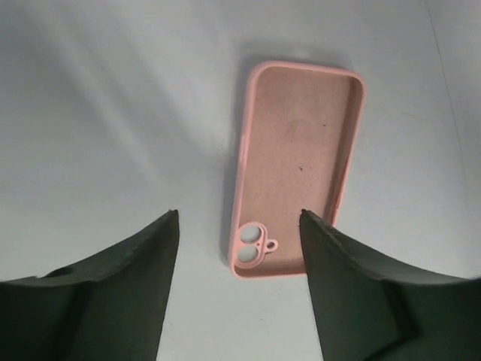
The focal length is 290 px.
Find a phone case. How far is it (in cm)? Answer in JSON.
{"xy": [303, 110], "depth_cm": 18.5}
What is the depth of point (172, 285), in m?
0.217
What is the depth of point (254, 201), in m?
0.203
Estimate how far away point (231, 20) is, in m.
0.157
